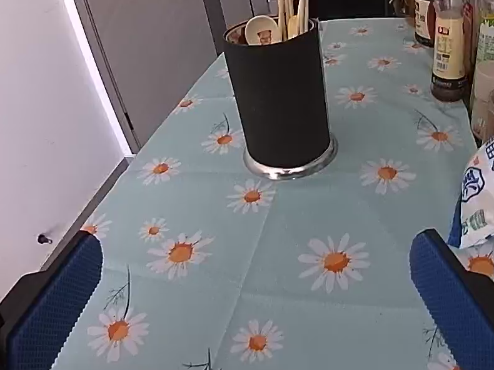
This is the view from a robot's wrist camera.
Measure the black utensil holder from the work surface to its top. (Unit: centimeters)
~15.0 cm
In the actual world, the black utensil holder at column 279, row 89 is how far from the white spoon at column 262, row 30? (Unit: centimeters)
~10.0 cm
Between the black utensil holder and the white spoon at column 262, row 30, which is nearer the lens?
the black utensil holder
